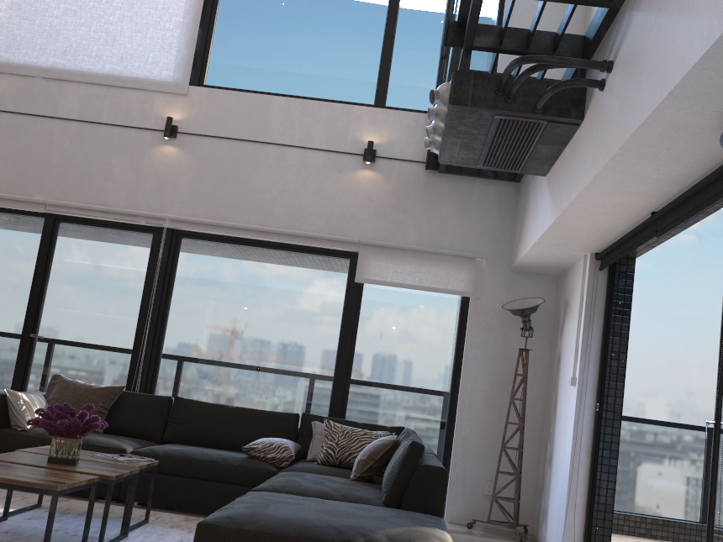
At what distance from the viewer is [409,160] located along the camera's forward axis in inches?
247

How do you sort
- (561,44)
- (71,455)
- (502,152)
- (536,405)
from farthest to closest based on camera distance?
(536,405), (502,152), (561,44), (71,455)

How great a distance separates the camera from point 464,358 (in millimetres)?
5972

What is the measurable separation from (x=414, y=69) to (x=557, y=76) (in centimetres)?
216

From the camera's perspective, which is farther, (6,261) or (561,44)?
(6,261)

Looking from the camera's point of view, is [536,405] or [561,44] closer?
[561,44]

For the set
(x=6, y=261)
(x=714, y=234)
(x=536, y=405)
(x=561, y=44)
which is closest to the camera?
(x=561, y=44)

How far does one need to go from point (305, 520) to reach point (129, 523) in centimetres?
142

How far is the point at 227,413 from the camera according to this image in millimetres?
5492

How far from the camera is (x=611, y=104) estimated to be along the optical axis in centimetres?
339

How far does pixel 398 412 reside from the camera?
601cm

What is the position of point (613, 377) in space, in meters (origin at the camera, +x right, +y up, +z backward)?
(1.68, -0.71, -4.93)

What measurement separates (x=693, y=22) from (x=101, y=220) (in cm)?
513

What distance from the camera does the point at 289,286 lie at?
622cm

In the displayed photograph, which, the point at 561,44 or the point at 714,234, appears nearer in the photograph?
the point at 561,44

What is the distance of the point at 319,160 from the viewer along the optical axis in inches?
248

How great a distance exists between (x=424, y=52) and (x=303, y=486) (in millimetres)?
4097

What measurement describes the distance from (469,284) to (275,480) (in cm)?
264

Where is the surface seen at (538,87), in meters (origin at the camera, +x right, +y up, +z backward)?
(0.94, 0.98, -3.99)

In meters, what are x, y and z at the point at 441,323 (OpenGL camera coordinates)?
(0.66, -0.44, -6.11)

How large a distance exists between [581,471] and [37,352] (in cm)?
440

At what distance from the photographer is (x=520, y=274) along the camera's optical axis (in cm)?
607

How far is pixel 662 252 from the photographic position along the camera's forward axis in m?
41.4
